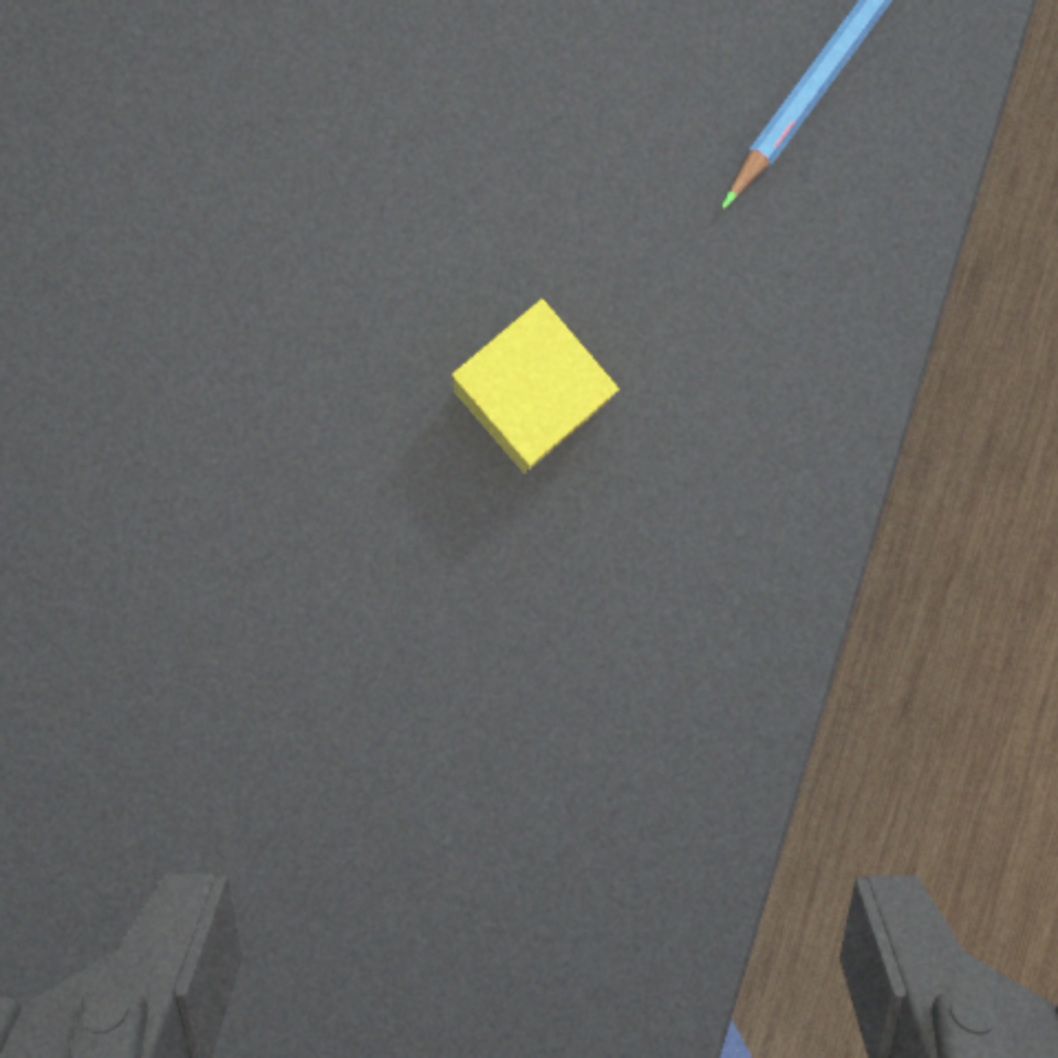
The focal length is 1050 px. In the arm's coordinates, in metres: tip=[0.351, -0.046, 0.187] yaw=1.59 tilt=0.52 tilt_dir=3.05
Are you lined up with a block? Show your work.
Block: pixel (532, 386)
Where the gripper would land: (510, 737)
Error right in the picture ≈ 0.004 m
Error up in the picture ≈ 0.085 m
Picture right, in the arm's axes = (cos(yaw), sin(yaw)) = (cos(1.59), sin(1.59)) = (-0.019, 1.000)
Picture up, in the arm's axes = (-sin(yaw), cos(yaw)) = (-1.000, -0.019)
Move = error right × picture right + error up × picture up = 0.004 × (-0.019, 1.000) + 0.085 × (-1.000, -0.019) = (-0.085, 0.002) m
Target = tip + move = (0.351, -0.046) + (-0.085, 0.002) = (0.266, -0.044) m
Distance to move = √((-0.085)² + 0.002²) = 0.085 m
Lined up (within 0.02 m)? 0.085 ≥ 0.02, so no
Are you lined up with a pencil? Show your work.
Pencil: pixel (807, 91)
Where the gripper would land: (510, 737)
Error right in the picture ≈ 0.074 m
Error up in the picture ≈ 0.166 m
Picture right, in the arm's axes = (cos(yaw), sin(yaw)) = (cos(1.59), sin(1.59)) = (-0.019, 1.000)
Picture up, in the arm's axes = (-sin(yaw), cos(yaw)) = (-1.000, -0.019)
Move = error right × picture right + error up × picture up = 0.074 × (-0.019, 1.000) + 0.166 × (-1.000, -0.019) = (-0.167, 0.071) m
Target = tip + move = (0.351, -0.046) + (-0.167, 0.071) = (0.184, 0.025) m
Distance to move = √((-0.167)² + 0.071²) = 0.181 m
Lined up (within 0.02 m)? 0.181 ≥ 0.02, so no
